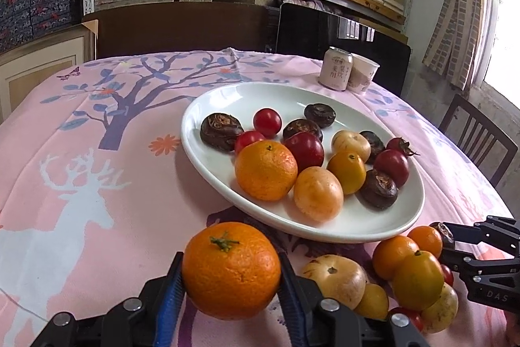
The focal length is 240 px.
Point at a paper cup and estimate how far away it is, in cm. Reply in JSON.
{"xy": [364, 69], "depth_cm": 41.8}
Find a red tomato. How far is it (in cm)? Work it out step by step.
Pixel: (267, 121)
Opposite edges: (256, 112), (279, 131)
Apparent size = sqrt((279 - 256)^2 + (131 - 112)^2) = 30 px
True size: about 3.1 cm
Depth = focal length * true size / apparent size = 240 * 3.1 / 30 = 24.8 cm
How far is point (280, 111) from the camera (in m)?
0.302
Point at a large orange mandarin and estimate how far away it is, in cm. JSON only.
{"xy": [230, 267], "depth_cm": 9.1}
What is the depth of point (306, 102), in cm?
31.1
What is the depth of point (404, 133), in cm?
34.3
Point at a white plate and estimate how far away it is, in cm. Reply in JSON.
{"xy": [357, 222], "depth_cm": 18.4}
